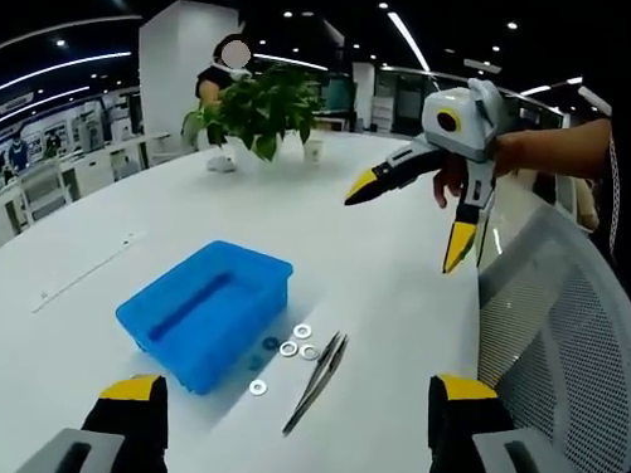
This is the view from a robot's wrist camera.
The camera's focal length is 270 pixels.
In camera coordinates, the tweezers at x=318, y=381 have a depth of 0.216m.
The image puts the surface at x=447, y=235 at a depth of 0.474m.
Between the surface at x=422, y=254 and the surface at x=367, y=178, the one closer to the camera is the surface at x=367, y=178.
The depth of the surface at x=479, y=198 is 0.240m.
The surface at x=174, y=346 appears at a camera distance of 0.233m.
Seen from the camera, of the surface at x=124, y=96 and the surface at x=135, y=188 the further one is the surface at x=124, y=96.
